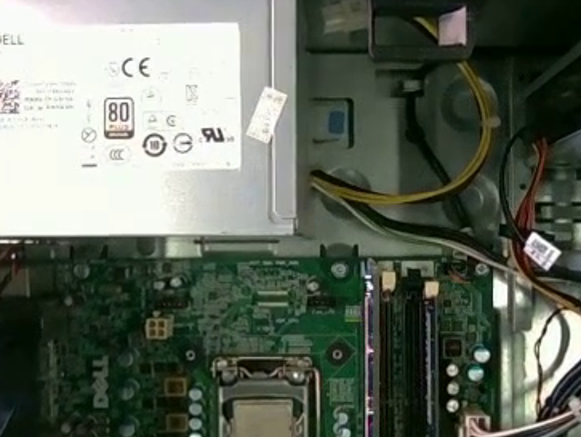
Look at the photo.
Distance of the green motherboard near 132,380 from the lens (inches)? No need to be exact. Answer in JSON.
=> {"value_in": 13}
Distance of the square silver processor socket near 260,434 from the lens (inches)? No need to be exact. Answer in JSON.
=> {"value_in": 12}
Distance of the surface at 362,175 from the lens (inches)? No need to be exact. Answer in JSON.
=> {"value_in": 13}
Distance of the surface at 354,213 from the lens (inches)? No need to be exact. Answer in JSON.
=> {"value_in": 12}
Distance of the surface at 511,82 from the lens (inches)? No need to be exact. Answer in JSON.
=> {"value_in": 13}
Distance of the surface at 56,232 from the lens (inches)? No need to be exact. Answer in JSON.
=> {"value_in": 7}
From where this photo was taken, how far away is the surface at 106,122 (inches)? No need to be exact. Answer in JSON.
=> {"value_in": 7}
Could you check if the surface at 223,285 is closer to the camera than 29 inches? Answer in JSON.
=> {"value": true}
